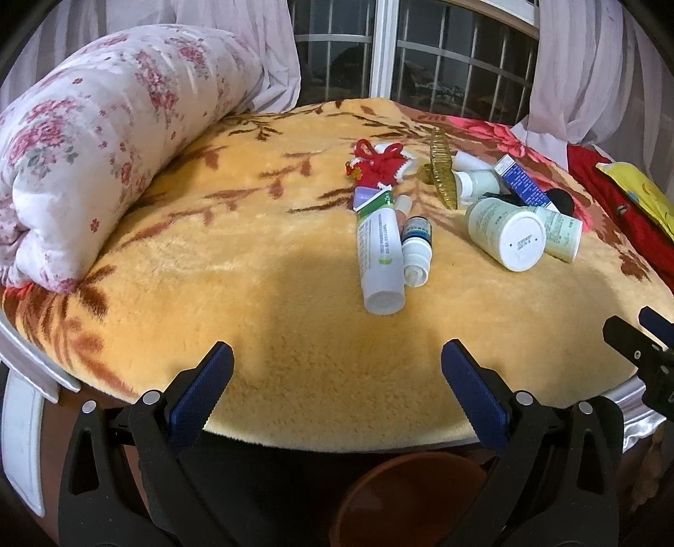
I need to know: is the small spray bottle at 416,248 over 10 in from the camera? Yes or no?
no
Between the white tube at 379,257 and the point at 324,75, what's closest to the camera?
the white tube at 379,257
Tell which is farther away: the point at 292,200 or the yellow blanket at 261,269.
the point at 292,200
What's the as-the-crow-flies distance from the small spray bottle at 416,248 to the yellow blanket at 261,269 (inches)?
3.9 in
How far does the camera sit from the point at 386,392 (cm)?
11.8 cm
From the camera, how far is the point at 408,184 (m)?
0.299 m
